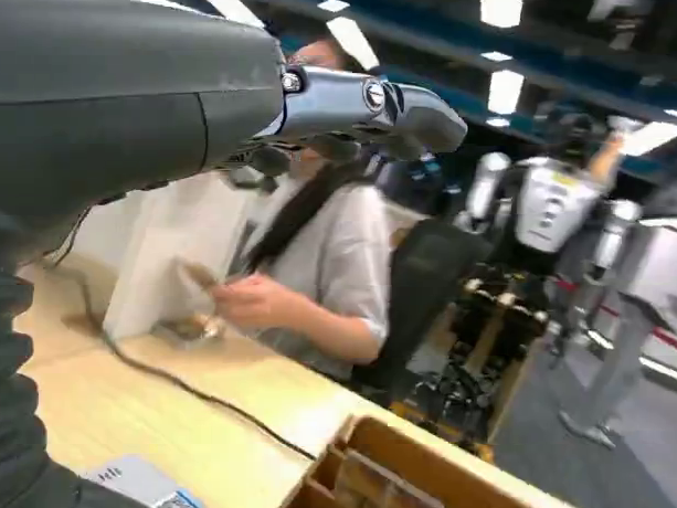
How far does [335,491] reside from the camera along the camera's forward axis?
0.244 metres

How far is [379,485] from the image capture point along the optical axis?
0.232m

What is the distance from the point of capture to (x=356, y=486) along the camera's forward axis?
0.778 feet

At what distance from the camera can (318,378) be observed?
24.36 inches

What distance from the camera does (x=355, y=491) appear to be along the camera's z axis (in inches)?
9.39

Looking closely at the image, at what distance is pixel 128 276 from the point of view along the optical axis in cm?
49.1

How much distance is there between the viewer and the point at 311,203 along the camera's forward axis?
29.77 inches
